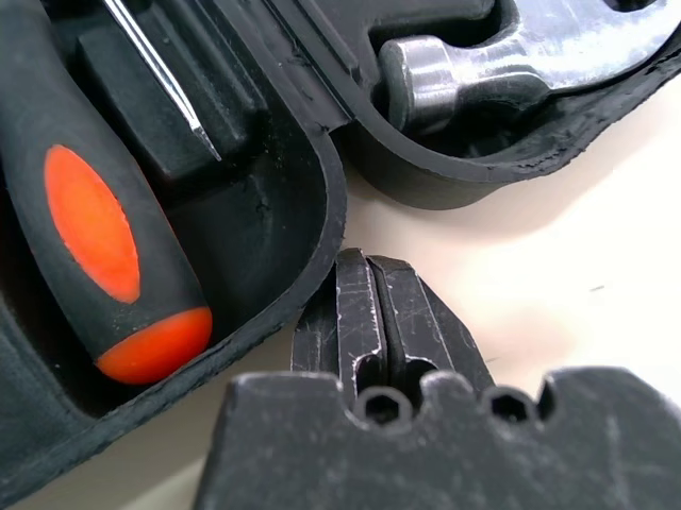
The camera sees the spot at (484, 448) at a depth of 4.4 centimetres.
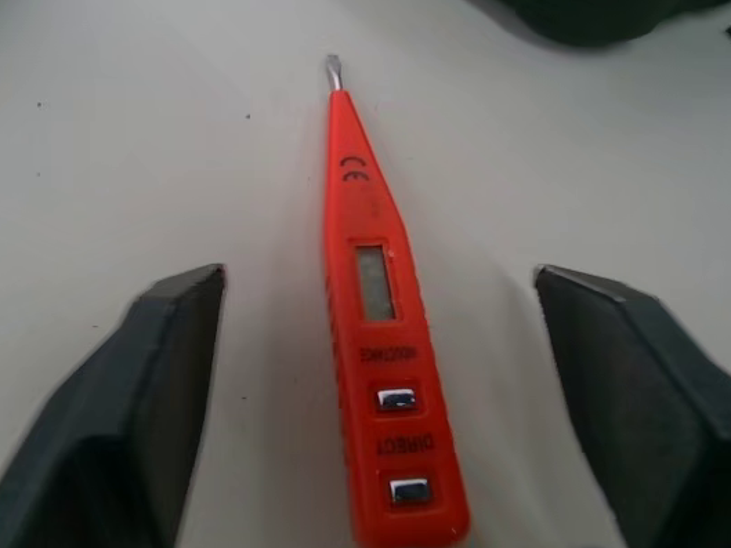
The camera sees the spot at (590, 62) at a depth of 15.6 centimetres.
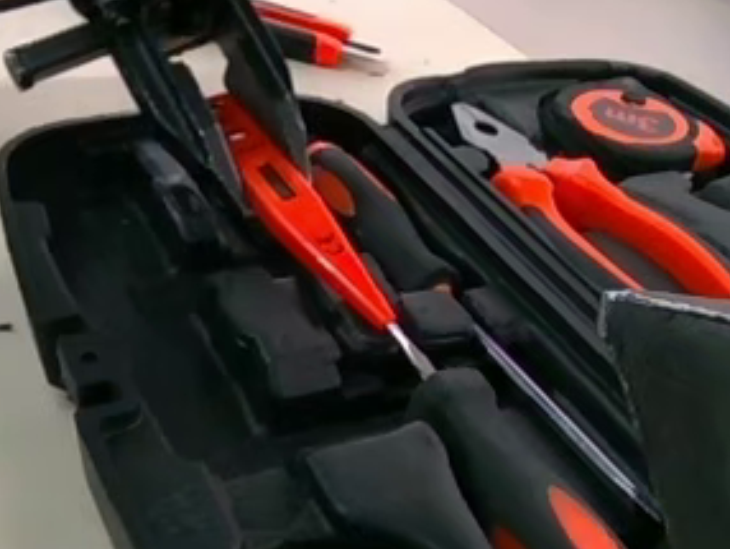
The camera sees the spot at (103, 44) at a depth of 31.5 centimetres.
